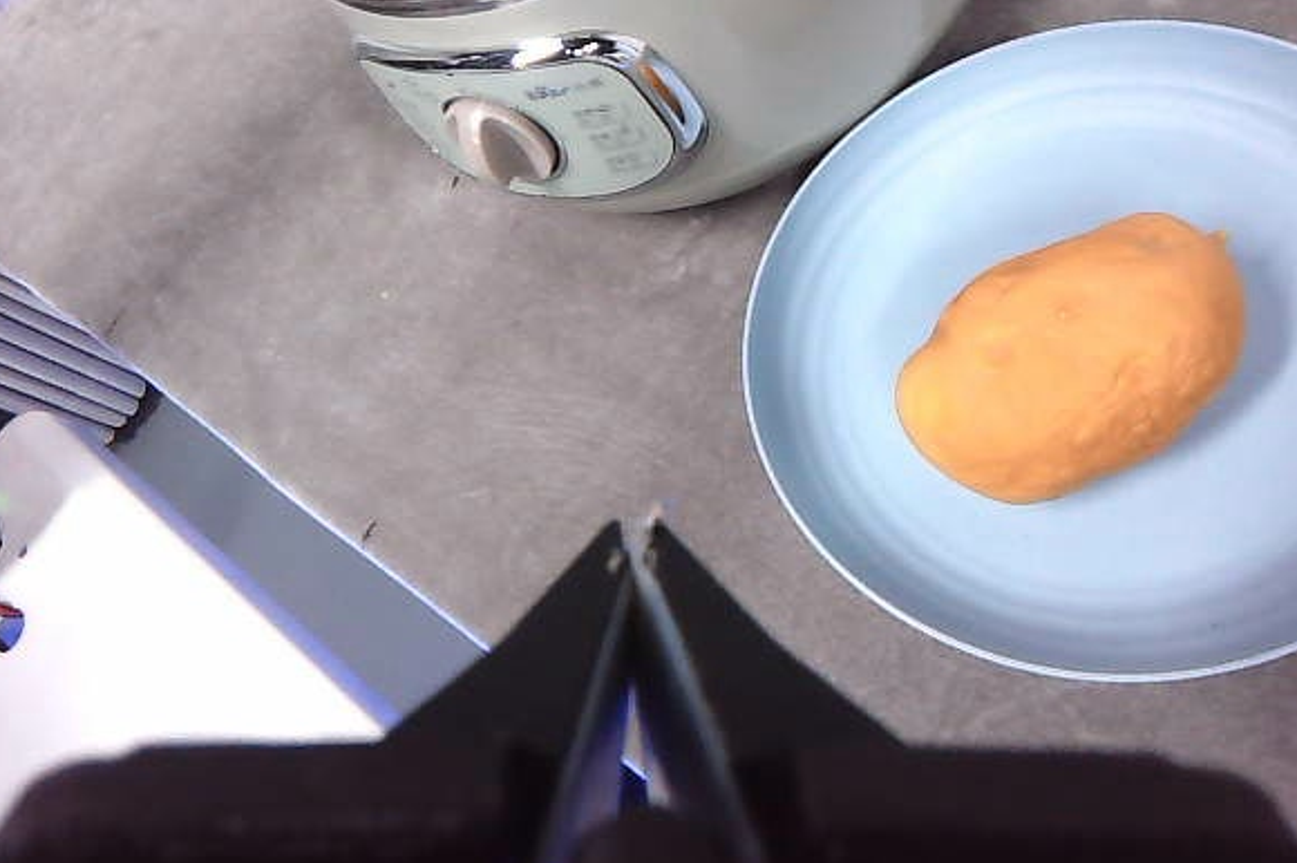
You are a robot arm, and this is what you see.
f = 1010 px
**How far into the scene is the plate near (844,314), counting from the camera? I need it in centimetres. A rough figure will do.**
About 34cm.

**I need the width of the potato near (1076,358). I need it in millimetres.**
About 61mm.

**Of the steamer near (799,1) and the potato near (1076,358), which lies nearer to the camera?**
The potato.

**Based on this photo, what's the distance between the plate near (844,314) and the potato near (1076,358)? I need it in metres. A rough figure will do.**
About 0.10m.

